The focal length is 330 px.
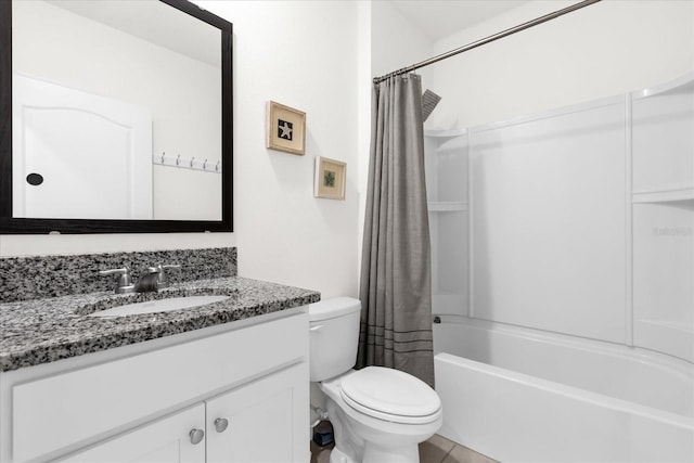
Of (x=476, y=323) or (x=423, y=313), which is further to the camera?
(x=476, y=323)

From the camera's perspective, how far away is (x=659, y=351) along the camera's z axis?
5.70 ft

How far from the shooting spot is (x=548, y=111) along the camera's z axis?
211 centimetres

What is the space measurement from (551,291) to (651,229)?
2.00 feet

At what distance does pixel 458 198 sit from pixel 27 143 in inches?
92.5

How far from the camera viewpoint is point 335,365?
157 cm

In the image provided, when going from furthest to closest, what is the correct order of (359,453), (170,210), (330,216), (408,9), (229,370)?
(408,9)
(330,216)
(359,453)
(170,210)
(229,370)

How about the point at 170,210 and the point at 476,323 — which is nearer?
the point at 170,210

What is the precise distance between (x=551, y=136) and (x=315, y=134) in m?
1.51

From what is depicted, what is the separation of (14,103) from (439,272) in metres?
2.46

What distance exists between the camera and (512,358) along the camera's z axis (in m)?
2.18

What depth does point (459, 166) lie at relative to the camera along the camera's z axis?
250 centimetres

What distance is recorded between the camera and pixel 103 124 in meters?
1.09

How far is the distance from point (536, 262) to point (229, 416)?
6.72 feet

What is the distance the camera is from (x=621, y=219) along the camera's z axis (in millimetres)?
1887

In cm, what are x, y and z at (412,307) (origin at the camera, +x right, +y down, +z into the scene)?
(35, 40, 174)

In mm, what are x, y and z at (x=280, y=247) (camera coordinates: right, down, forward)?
(-326, 80, 1616)

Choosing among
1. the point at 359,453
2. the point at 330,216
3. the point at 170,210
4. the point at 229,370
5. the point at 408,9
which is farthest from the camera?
the point at 408,9

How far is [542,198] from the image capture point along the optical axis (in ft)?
7.04

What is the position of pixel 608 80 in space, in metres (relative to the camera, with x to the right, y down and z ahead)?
(1.61, -0.92, 2.03)

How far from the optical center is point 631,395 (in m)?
1.75

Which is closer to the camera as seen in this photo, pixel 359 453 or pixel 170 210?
pixel 170 210

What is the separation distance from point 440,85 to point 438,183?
2.76 feet
